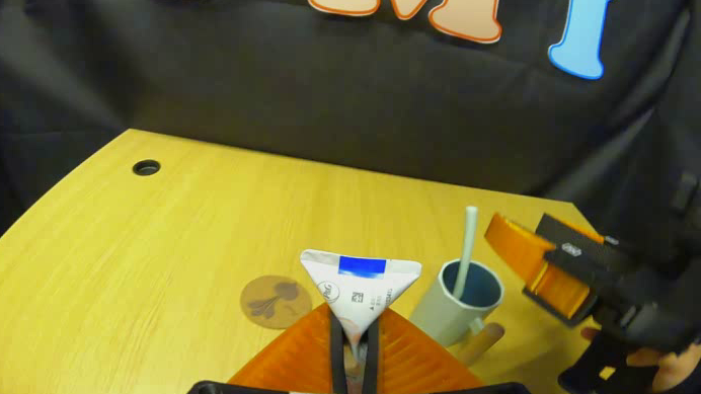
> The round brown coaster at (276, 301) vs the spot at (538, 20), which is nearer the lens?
The round brown coaster at (276, 301) is nearer.
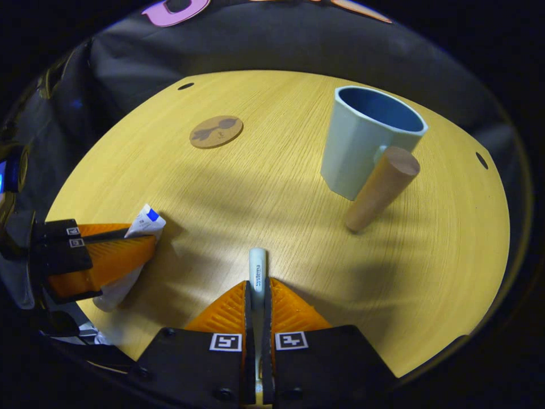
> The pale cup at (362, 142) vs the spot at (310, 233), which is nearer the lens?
The pale cup at (362, 142) is nearer.
